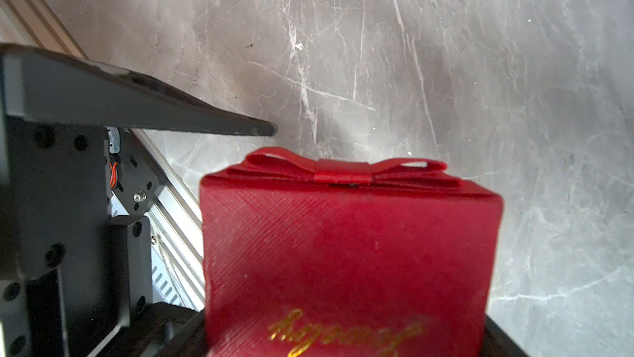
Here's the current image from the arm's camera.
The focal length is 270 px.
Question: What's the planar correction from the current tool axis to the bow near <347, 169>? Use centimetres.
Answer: right: 0.1 centimetres, then up: 5.2 centimetres

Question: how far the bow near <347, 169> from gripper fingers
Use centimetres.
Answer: 5.2 centimetres

